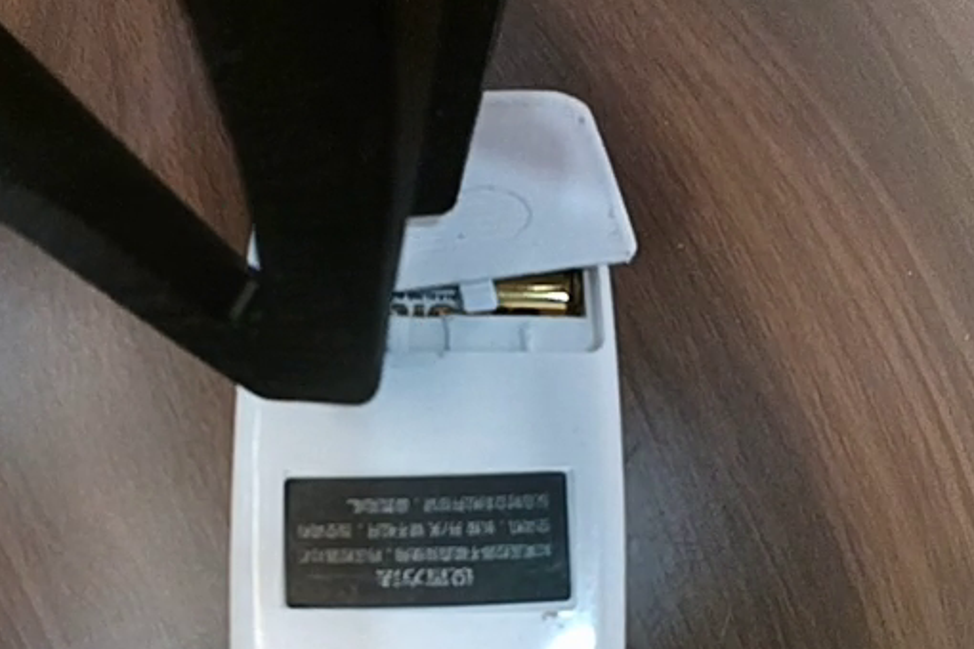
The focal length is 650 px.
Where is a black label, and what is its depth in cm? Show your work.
Pixel: (428, 541)
Edge pixels: (285, 544), (567, 537)
Apparent span = √((567 − 285)² + (544 − 537)²) = 282 px
Real span ≈ 3.7 cm
Depth = focal length × real span / apparent span = 650 × 3.7 / 282 = 8.5 cm
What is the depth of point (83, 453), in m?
0.100
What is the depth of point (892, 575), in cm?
10.5
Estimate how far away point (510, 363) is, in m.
0.087
